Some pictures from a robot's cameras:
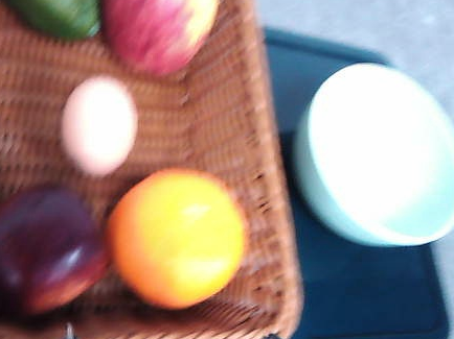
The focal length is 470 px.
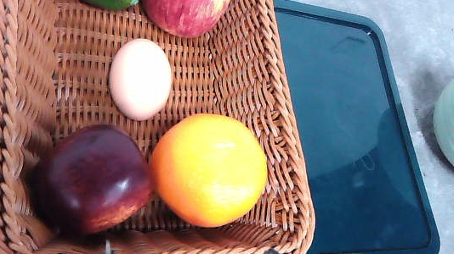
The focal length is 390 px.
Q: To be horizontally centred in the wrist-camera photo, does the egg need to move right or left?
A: right
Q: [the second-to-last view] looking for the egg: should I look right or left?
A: left
